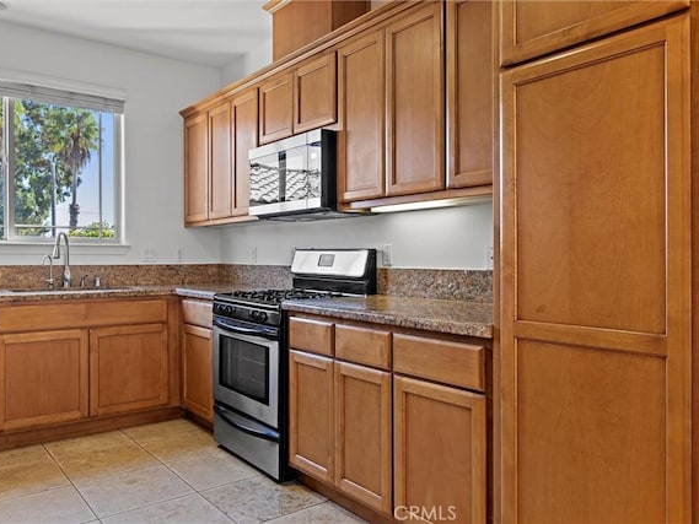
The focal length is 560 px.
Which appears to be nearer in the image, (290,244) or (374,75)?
(374,75)

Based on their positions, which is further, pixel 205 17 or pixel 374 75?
pixel 205 17

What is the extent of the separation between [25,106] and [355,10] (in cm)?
245

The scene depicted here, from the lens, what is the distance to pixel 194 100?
181 inches

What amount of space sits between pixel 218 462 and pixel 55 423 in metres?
1.13

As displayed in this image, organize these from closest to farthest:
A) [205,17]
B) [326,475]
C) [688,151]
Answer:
[688,151]
[326,475]
[205,17]

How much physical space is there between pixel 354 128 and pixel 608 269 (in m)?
1.63

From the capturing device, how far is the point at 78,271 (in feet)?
13.2

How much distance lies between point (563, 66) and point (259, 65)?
303 cm

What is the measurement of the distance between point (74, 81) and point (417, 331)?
3.34 metres

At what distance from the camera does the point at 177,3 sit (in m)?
3.49

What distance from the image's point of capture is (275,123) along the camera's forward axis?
3433mm

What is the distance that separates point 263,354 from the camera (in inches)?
112

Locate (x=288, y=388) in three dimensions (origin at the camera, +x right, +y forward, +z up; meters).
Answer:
(-0.30, 2.73, -0.62)

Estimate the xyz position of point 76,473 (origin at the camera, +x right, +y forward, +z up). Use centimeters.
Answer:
(-143, 290, -111)

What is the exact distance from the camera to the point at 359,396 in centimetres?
234

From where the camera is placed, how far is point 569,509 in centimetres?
164

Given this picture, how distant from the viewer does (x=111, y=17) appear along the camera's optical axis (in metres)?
3.67

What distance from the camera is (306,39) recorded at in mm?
3237

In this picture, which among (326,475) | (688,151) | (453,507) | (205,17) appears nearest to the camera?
(688,151)

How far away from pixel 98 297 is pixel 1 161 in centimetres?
125

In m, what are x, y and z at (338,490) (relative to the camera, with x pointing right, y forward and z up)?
(-0.05, 2.48, -1.01)

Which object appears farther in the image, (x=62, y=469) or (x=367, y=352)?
(x=62, y=469)
